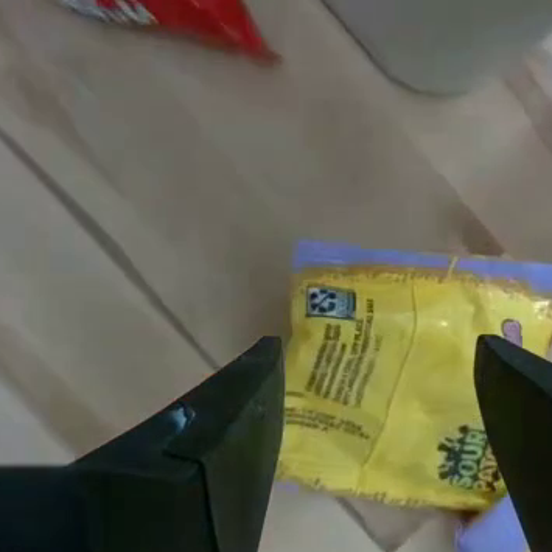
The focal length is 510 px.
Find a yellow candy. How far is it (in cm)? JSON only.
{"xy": [405, 387], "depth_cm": 13.3}
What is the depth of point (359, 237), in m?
0.148
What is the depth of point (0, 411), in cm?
13.6
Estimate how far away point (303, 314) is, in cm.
12.7
